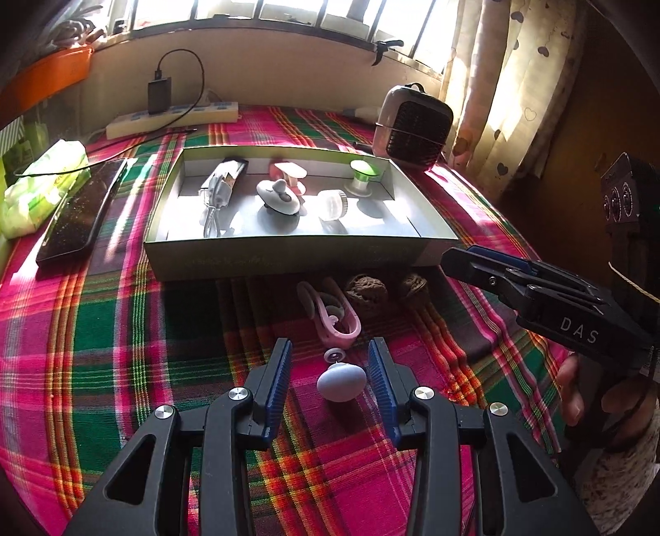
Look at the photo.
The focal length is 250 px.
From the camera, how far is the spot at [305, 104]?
0.504 m
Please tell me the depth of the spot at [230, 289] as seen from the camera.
0.160 m
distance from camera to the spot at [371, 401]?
0.135 m
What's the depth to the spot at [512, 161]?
0.697 m
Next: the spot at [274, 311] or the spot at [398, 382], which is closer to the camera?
The spot at [398, 382]
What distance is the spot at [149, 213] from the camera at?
0.184 m
